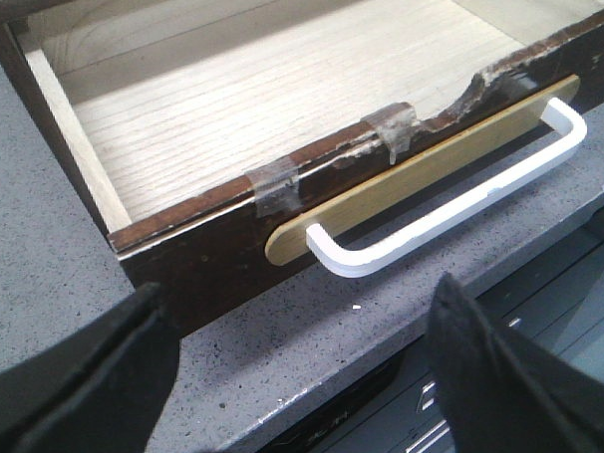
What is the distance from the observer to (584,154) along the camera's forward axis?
43.6 centimetres

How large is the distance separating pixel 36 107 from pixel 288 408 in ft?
0.801

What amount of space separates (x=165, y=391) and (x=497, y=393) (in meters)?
0.071

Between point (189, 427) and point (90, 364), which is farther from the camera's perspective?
point (189, 427)

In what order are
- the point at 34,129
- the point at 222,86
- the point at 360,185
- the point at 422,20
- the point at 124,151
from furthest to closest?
the point at 34,129
the point at 422,20
the point at 222,86
the point at 124,151
the point at 360,185

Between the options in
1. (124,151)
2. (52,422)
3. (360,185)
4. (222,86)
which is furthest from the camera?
(222,86)

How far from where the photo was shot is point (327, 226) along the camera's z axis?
0.731 feet

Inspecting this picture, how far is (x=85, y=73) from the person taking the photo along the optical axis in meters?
0.349

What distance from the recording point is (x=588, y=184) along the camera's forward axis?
414 mm

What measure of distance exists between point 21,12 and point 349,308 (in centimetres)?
27.2

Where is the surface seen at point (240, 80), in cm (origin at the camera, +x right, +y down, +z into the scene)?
(-4.3, -10.2, 33.9)

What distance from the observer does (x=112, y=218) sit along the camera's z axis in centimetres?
20.5

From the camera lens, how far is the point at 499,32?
364mm

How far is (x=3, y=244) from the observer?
0.422m

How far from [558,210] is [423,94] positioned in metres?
0.167

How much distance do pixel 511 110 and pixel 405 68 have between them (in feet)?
0.372

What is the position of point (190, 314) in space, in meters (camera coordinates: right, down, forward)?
(-0.050, 0.039, 0.222)

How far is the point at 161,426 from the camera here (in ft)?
1.037

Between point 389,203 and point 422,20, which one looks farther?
point 422,20

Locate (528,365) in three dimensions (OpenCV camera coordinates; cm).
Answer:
(3.6, 2.2, 8.0)

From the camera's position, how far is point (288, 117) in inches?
12.33

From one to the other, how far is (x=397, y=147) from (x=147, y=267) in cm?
11.4

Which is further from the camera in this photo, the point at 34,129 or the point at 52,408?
the point at 34,129
